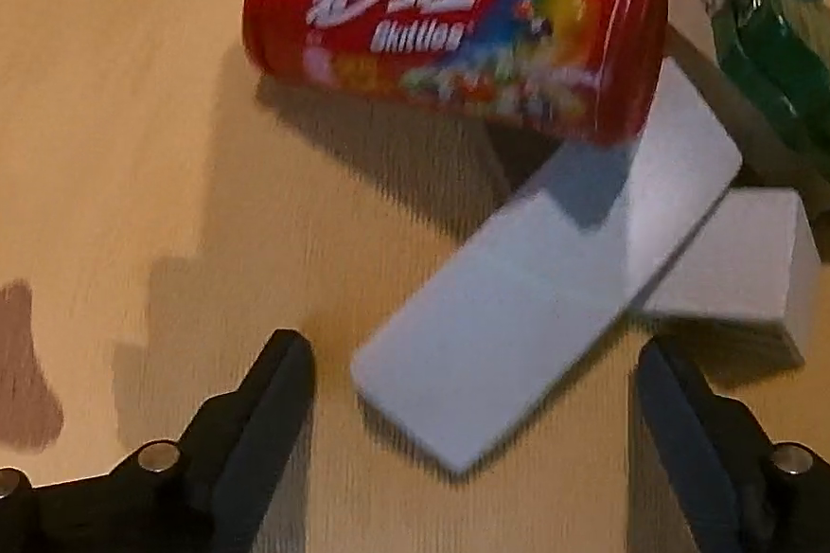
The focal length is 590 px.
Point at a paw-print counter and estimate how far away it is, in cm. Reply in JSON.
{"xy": [46, 114], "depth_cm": 14.1}
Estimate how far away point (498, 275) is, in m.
0.118
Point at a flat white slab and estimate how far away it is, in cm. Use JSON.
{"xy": [548, 294], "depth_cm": 11.8}
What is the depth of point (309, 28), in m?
0.119
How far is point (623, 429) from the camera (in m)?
0.128
